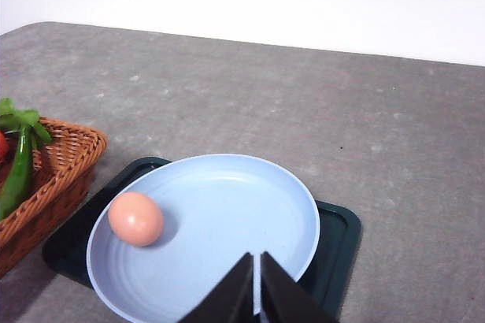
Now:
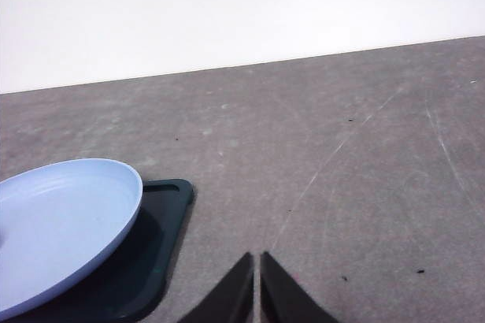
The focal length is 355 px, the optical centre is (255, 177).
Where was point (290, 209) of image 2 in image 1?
[473, 297]
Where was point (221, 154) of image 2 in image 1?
[392, 185]
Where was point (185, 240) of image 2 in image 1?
[349, 292]
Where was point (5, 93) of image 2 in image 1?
[173, 34]
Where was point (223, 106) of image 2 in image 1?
[395, 115]
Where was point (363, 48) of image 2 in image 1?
out of view
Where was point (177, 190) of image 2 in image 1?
[345, 223]
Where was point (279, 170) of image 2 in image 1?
[461, 233]
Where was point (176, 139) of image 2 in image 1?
[341, 147]
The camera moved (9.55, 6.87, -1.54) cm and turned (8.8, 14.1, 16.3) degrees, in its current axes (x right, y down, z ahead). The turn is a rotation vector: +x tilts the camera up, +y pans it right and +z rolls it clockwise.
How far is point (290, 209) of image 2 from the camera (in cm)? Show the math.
Match in image 1: (473, 297)
Lens distortion: small
Without the rotation = (473, 297) rotated by (-8.8, -14.1, -16.3) degrees = (404, 291)
Parallax in x = 404 − 290 = 114 px
Pixels from centre = 404 − 255 = 149 px
Depth = (focal length × move right − pixels from centre × move ahead) / parallax = (355 × 9.55 − 149 × (-1.54)) / 114 = (3390.25 − (-229.46)) / 114 = 3619.71 / 114 = 31.8 cm
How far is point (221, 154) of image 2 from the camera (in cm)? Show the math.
Match in image 1: (392, 185)
Lens distortion: small
Without the rotation = (392, 185) rotated by (-8.8, -14.1, -16.3) degrees = (305, 213)
Parallax in x = 305 − 221 = 84 px
Pixels from centre = 305 − 255 = 50 px
Depth = (focal length × move right − pixels from centre × move ahead) / parallax = (355 × 9.55 − 50 × (-1.54)) / 84 = (3390.25 − (-77)) / 84 = 3467.25 / 84 = 41.3 cm
